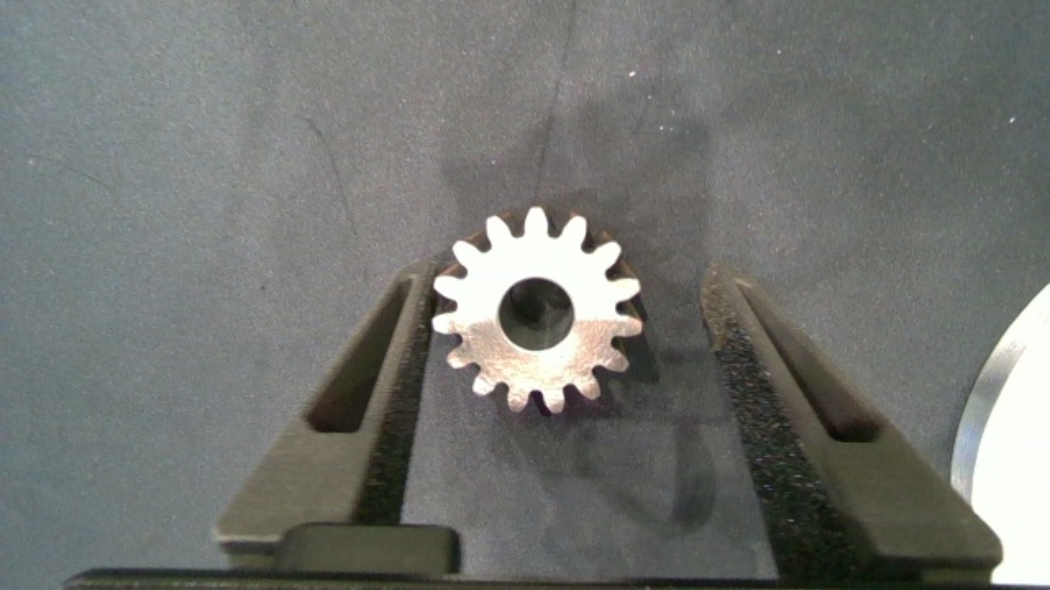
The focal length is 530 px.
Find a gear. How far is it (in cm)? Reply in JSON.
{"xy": [537, 320], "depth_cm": 12.9}
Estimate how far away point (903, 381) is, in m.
0.129
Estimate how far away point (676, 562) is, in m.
0.143
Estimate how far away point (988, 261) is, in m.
0.123
